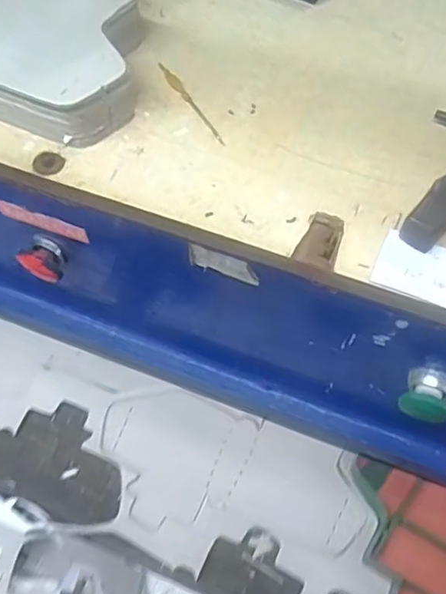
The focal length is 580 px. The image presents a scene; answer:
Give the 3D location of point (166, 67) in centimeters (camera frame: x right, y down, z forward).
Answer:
(-4.7, -19.3, 50.4)

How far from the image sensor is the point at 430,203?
40.6 centimetres

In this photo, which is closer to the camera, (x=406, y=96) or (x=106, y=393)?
(x=406, y=96)

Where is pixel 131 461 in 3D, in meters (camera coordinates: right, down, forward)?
(-0.099, 0.179, 0.624)

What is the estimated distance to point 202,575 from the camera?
0.569 metres

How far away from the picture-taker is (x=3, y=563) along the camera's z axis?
0.521m

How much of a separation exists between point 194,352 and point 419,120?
0.934ft

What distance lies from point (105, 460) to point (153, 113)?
0.365m

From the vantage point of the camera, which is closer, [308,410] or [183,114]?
[183,114]

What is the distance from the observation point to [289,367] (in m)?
0.518

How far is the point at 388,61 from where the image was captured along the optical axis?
51.7 centimetres

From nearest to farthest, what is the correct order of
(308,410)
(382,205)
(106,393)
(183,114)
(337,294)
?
(337,294) < (382,205) < (183,114) < (308,410) < (106,393)

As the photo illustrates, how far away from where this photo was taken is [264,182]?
1.474ft

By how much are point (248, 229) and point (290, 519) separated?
0.329m

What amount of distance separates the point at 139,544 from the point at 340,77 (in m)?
0.478

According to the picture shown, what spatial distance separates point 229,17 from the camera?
54.4 centimetres

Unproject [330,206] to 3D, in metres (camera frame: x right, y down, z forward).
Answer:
(0.080, -0.066, 0.435)

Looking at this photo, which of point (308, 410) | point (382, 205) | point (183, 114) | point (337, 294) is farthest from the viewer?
point (308, 410)

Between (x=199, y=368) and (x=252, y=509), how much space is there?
163 millimetres

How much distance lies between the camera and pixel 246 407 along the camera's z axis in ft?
1.883

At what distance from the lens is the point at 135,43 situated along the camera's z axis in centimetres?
51.9

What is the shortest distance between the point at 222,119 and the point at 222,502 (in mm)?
381

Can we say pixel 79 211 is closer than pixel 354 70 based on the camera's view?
Yes
